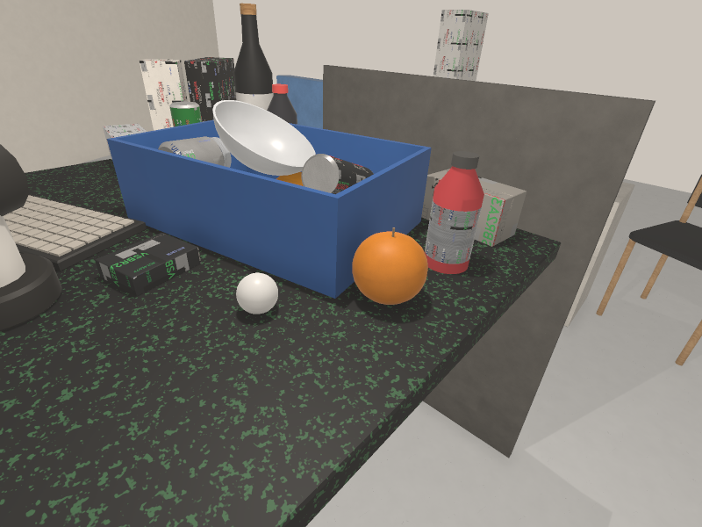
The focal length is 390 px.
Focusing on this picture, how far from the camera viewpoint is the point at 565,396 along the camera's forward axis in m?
1.519

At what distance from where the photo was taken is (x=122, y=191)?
1.884 ft

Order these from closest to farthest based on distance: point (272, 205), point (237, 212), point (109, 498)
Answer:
point (109, 498) < point (272, 205) < point (237, 212)

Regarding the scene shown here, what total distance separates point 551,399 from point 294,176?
1.436 m

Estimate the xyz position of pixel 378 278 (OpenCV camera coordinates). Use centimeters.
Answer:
(2.8, 1.6, 39.1)

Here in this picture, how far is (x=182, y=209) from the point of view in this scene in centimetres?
51.7

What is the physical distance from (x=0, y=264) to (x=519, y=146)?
954mm

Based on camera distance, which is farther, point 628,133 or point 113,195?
point 628,133

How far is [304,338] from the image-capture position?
1.244 ft

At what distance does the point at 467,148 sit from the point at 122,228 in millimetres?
813

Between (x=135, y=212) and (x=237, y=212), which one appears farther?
(x=135, y=212)

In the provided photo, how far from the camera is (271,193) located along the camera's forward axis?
0.421 metres

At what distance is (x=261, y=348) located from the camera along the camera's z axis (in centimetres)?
36.5

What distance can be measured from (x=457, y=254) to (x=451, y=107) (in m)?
0.653

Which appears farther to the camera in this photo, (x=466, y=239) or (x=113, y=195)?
(x=113, y=195)

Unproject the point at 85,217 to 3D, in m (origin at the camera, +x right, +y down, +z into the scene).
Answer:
(-0.381, -0.066, 0.556)

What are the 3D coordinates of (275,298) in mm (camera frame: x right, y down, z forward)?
(-78, 36, 398)

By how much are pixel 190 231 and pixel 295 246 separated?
0.182 m

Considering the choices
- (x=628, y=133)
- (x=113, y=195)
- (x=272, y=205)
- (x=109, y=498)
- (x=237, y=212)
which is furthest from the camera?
(x=628, y=133)

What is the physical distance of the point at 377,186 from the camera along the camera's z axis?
1.477 feet

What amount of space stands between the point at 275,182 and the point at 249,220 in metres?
0.070

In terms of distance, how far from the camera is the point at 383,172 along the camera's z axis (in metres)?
0.457

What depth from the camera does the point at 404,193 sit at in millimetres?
531
